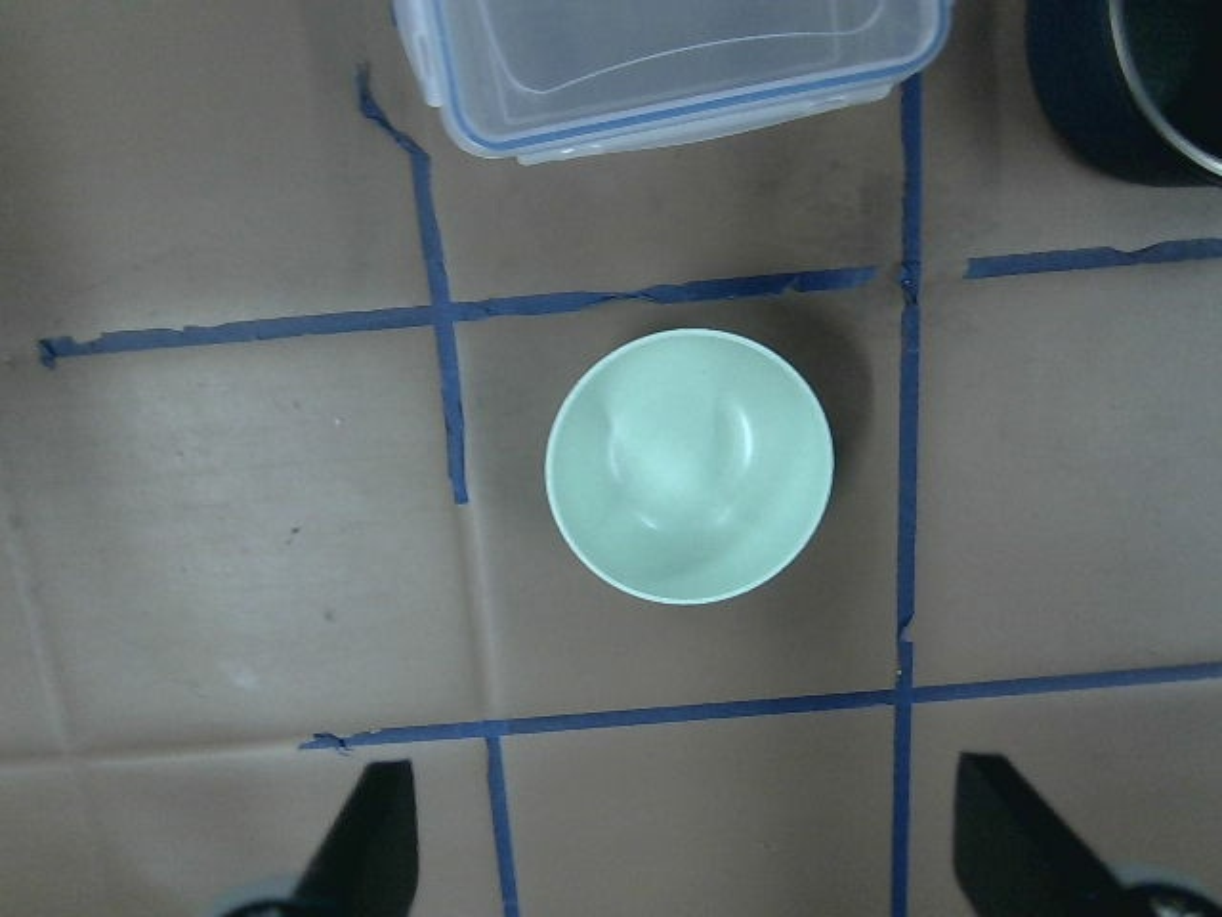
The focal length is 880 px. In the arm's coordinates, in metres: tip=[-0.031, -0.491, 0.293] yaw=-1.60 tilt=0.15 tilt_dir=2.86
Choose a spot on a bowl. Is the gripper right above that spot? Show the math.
Bowl: at (690, 447)
Spot straight below the gripper: (661, 439)
Error right in the image ≈ 0.014 m
Error up in the image ≈ -0.004 m
Image right, in the arm's axes = (cos(yaw), sin(yaw)) = (cos(-1.60), sin(-1.60)) = (-0.029, -1.000)
Image up, in the arm's axes = (-sin(yaw), cos(yaw)) = (1.000, -0.029)
Move = error right * image right + error up * image up = 0.014 * (-0.029, -1.000) + (-0.004) * (1.000, -0.029) = (-0.004, -0.014) m
New position = tip + move = (-0.031, -0.491) + (-0.004, -0.014) = (-0.035, -0.505) m
Distance to move = sqrt((-0.004)^2 + (-0.014)^2) = 0.015 m
Lined up (within 0.02 m)? 0.015 < 0.02, so yes
